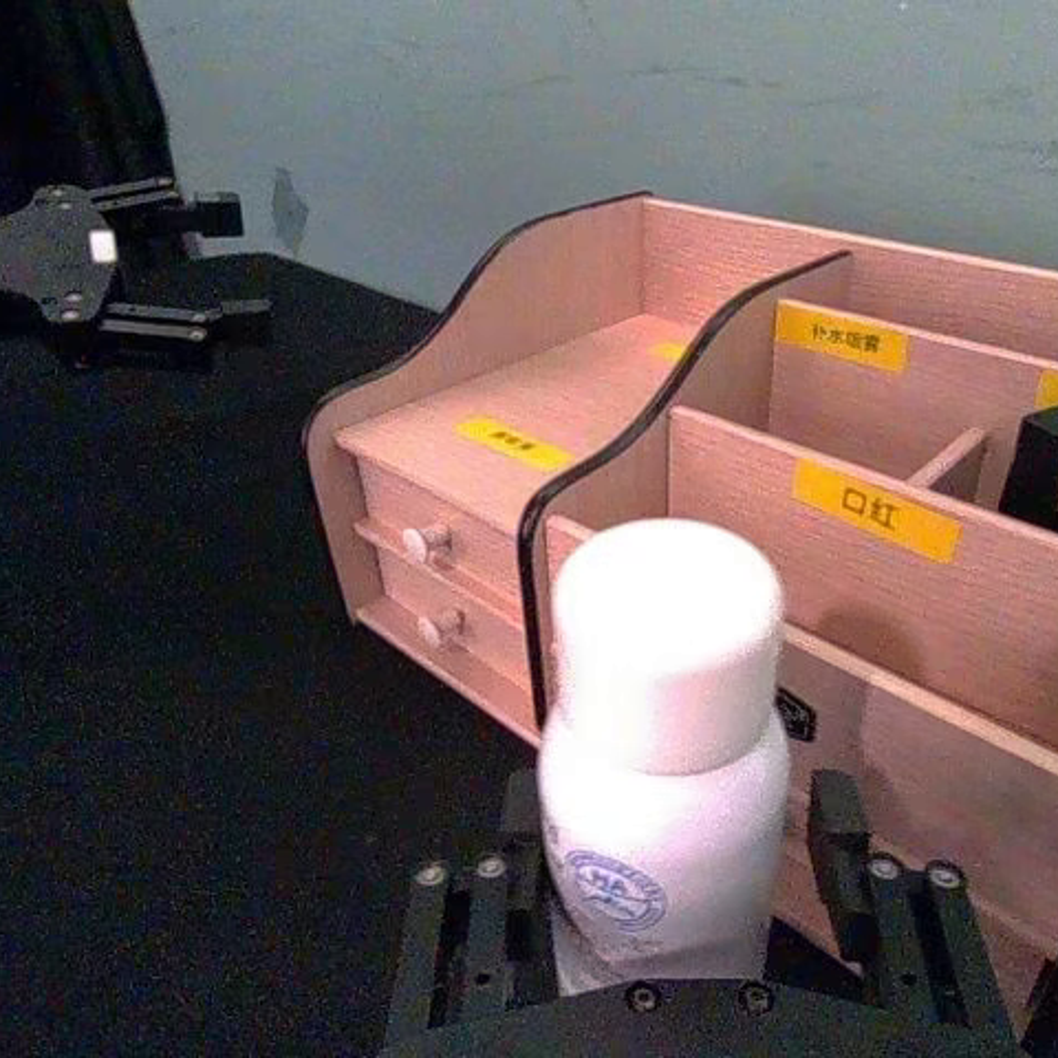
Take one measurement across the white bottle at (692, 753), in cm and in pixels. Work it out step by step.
Actual size ≈ 4.4 cm
Edge pixels: (540, 759), (786, 750)
Apparent size = √((786 − 540)² + (759 − 750)²) = 246 px
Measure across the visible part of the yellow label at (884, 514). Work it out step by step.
Actual size ≈ 4.9 cm
Edge pixels: (794, 477), (955, 544)
Apparent size = √((955 − 794)² + (544 − 477)²) = 174 px
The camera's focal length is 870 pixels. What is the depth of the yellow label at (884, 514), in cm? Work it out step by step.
Depth = focal length × actual size ÷ apparent size = 870 × 4.9 ÷ 174 = 24.5 cm
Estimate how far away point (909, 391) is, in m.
0.285
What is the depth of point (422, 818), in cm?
27.1
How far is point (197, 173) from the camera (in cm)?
86.1
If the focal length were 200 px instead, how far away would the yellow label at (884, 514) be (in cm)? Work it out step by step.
Depth = focal length × actual size ÷ apparent size = 200 × 4.9 ÷ 174 = 5.6 cm
